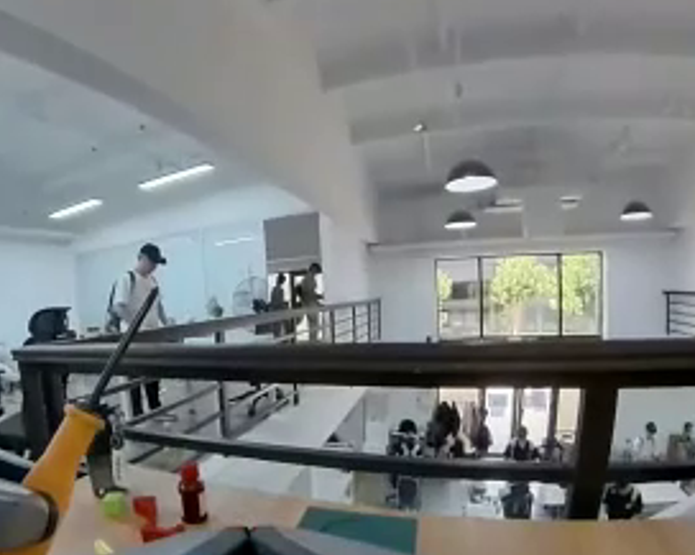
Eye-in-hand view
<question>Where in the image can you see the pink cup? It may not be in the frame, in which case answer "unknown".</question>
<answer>unknown</answer>
